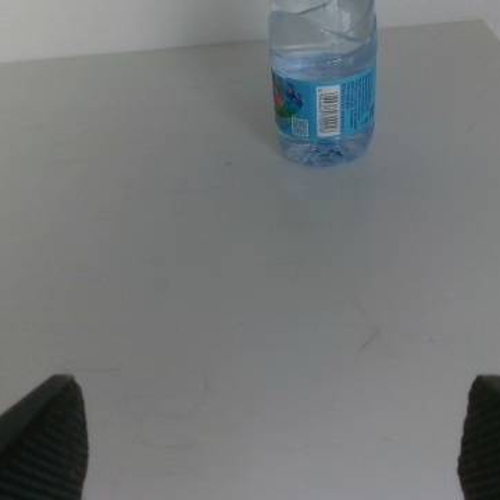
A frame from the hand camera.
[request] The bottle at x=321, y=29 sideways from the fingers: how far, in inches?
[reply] right 1.5 in
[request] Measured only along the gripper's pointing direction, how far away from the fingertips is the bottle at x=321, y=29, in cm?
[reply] 28.1 cm
